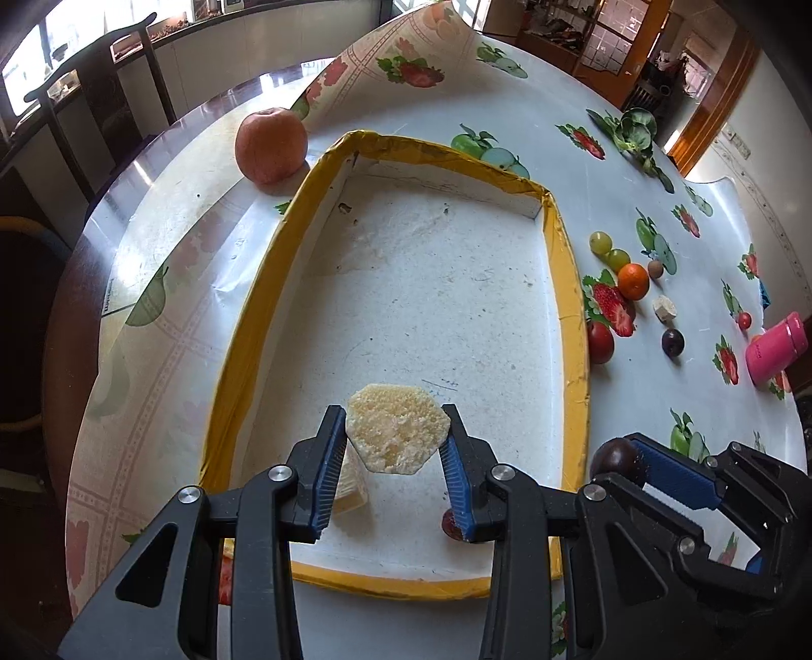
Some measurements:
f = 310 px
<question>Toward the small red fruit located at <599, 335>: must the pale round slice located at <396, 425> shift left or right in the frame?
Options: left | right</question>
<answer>right</answer>
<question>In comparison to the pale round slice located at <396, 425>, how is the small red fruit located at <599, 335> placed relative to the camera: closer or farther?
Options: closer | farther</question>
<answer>farther</answer>
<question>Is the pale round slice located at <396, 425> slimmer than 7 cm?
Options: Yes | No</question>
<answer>Yes</answer>
